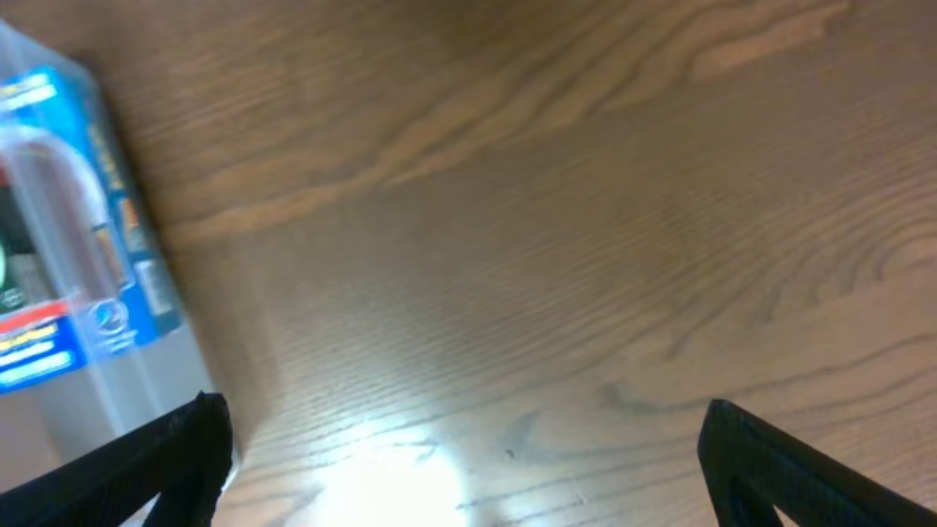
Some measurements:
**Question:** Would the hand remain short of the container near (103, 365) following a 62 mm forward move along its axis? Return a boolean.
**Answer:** True

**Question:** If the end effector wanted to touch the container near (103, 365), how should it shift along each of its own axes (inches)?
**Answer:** 7.9 left, 3.5 down and 5.5 forward

